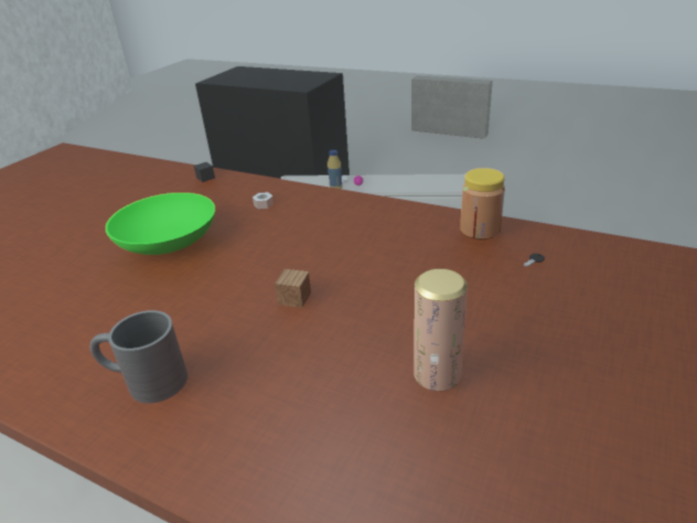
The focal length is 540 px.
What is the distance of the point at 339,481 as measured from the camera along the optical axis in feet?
1.69

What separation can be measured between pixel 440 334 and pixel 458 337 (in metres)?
0.02

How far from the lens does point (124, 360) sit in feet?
1.90

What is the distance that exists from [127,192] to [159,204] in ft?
0.58

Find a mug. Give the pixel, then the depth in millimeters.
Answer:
(149, 363), 582 millimeters

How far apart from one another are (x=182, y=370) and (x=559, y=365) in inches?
17.18

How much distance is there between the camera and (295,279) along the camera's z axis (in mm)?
738

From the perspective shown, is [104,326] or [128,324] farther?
[104,326]

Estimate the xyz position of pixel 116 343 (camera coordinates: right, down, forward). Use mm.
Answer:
(-260, 92, 603)

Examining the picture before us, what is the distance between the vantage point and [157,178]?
45.38 inches

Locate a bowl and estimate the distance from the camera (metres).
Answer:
(161, 223), 0.961 metres

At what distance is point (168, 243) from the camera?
0.83 metres

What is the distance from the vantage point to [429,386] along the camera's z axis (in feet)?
1.95

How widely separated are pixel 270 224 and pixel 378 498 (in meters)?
0.56

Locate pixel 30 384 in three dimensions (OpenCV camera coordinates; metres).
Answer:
(-0.384, 0.148, 0.650)

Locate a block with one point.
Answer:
(293,288)

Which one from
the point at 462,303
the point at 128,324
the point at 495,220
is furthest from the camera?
the point at 495,220

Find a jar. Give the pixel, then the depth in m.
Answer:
[482, 203], 0.821 m

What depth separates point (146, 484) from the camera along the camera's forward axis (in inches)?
20.61

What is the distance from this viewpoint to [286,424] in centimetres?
57.5

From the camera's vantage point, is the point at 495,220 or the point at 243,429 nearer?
the point at 243,429
